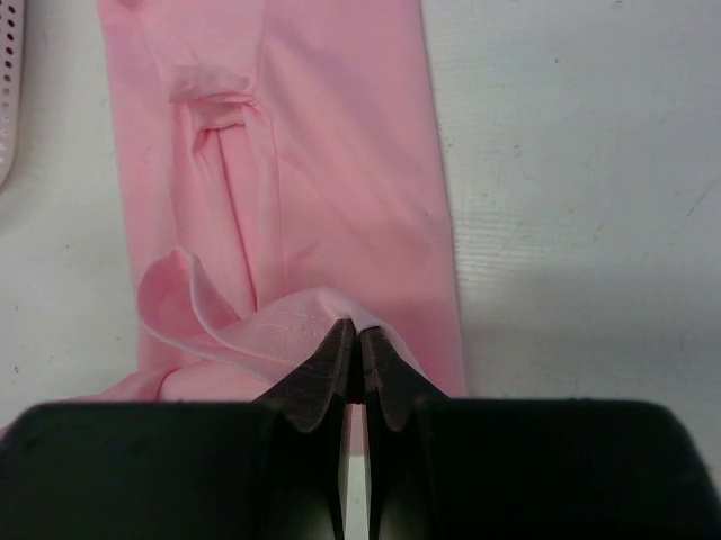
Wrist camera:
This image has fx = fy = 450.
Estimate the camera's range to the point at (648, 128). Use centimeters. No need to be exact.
22 cm
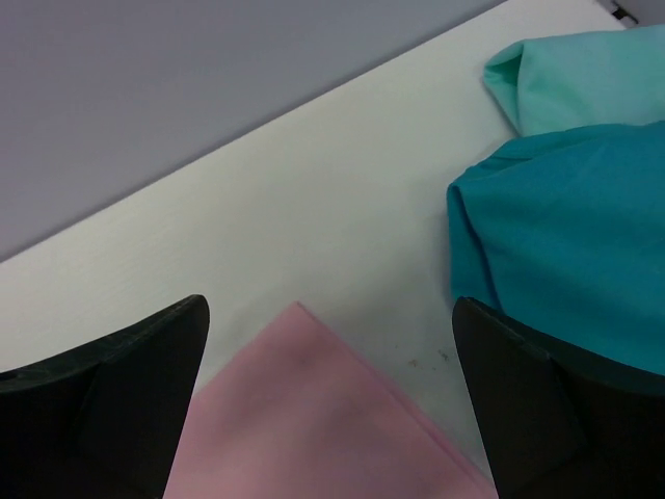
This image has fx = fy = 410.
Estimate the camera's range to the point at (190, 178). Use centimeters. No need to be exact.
24 cm
